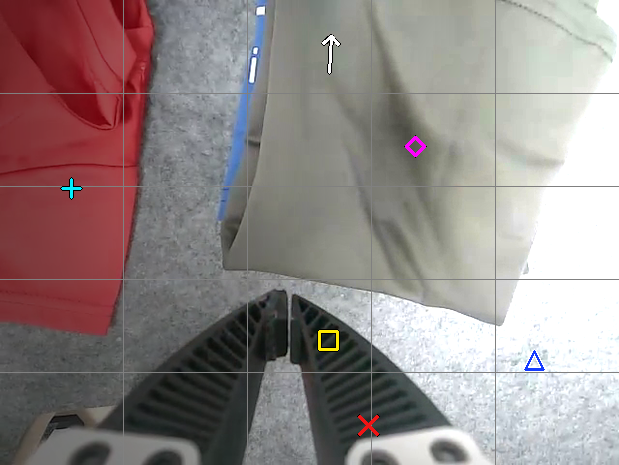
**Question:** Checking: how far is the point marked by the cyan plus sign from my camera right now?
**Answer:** 9.5 inches

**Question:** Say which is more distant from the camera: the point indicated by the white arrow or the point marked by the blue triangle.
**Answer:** the point marked by the blue triangle

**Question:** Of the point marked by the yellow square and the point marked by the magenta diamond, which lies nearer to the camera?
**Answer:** the point marked by the yellow square

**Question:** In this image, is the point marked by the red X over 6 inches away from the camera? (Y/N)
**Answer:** N

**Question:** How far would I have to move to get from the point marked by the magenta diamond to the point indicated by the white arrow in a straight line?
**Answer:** 2.5 inches

